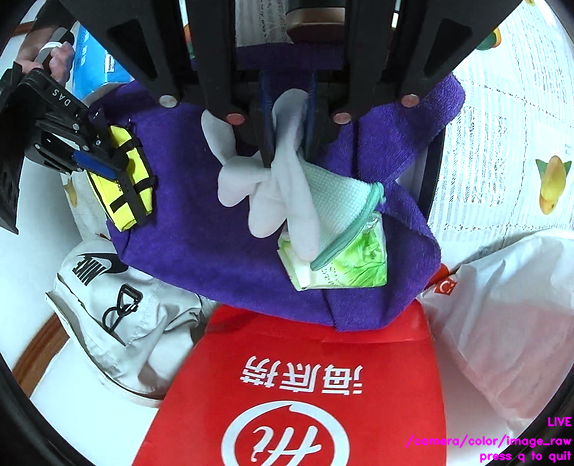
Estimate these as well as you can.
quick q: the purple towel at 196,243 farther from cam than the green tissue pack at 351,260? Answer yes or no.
Yes.

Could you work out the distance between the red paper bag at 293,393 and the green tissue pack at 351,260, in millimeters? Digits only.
111

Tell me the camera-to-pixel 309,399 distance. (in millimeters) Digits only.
120

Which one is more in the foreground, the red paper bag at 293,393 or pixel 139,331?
red paper bag at 293,393

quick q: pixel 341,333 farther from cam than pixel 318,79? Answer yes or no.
Yes.

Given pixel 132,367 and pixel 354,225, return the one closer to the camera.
pixel 354,225

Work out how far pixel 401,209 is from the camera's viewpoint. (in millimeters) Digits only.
129

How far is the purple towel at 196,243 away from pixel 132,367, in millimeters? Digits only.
161

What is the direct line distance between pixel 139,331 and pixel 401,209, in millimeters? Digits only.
279

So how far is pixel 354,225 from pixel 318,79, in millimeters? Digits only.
79

